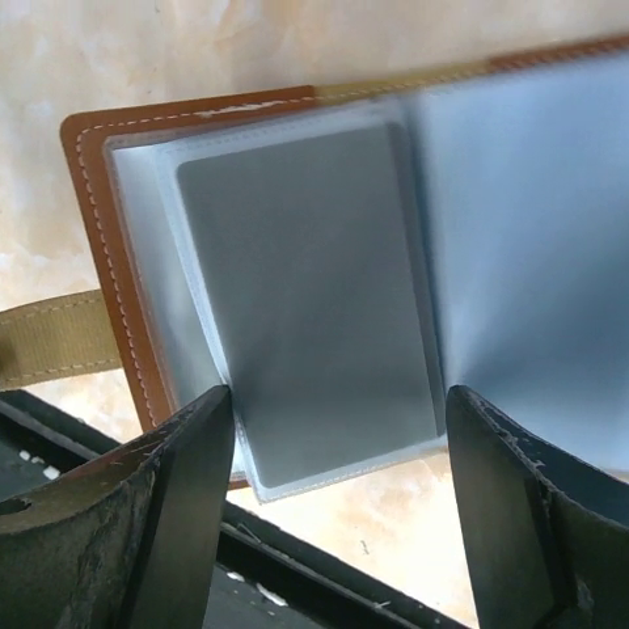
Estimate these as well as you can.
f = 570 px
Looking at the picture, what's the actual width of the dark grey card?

roughly 5.3 cm

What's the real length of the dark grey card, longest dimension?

8.6 cm, roughly.

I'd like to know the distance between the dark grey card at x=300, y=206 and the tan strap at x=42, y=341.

Somewhere around 6.9 cm.

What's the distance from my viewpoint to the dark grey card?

13.0 cm or so.

